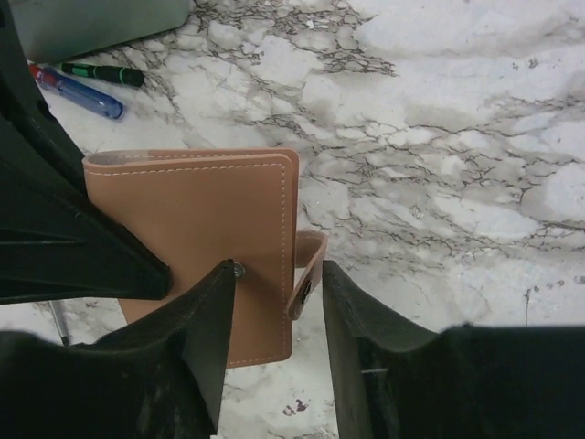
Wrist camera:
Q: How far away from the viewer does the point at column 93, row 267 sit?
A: From the look of it, the point at column 93, row 267 is 13.5 cm from the camera.
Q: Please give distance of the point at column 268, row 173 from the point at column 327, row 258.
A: As the crow flies, the point at column 268, row 173 to the point at column 327, row 258 is 17.8 cm.
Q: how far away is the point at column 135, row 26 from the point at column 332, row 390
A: Going straight from the point at column 332, row 390 to the point at column 135, row 26 covers 37.0 cm.
